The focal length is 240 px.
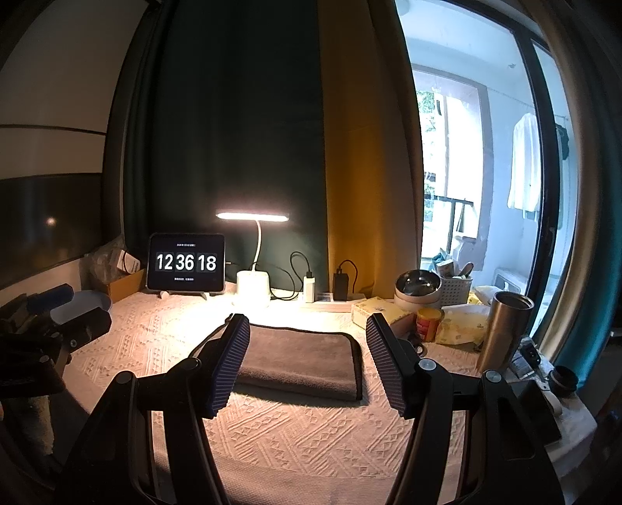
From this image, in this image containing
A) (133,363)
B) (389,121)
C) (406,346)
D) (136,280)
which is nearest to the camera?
(406,346)

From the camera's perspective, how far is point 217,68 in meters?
0.549

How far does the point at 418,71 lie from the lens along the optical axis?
5.399 feet

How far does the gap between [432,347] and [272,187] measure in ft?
1.850

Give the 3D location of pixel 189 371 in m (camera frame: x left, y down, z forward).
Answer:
(0.043, 0.042, 0.071)

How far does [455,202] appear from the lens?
204.8 centimetres

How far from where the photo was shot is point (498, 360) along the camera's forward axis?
298 mm

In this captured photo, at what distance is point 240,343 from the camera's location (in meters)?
0.097

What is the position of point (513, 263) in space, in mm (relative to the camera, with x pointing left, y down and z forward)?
(-2097, 96, 1778)

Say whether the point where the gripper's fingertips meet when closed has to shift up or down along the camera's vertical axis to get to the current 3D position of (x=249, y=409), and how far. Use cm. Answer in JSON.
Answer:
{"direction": "down", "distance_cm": 19.0}

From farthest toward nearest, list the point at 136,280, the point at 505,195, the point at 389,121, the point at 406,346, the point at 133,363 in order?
1. the point at 505,195
2. the point at 136,280
3. the point at 389,121
4. the point at 133,363
5. the point at 406,346

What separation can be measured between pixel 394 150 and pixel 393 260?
291 millimetres

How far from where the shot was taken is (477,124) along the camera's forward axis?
165.5 cm

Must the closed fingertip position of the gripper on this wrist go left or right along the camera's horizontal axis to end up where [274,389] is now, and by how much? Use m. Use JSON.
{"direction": "left", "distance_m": 0.055}

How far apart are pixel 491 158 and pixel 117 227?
2.756m

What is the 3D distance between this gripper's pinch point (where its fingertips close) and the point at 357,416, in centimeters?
26.0

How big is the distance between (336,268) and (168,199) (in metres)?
0.576

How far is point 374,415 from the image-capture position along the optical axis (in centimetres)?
28.3

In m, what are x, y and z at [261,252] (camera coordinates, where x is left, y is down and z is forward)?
(0.136, -0.006, 0.687)

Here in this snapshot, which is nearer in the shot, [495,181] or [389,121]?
[389,121]

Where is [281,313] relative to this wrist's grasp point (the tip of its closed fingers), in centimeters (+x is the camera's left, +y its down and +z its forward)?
(7.1, 11.6, 47.1)

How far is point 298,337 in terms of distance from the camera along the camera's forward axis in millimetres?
481

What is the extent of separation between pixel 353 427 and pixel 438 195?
2.358m

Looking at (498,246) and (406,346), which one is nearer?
(406,346)

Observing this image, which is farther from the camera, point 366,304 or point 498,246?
point 498,246

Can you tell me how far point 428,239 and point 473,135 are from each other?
1.196m

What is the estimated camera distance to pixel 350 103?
542mm
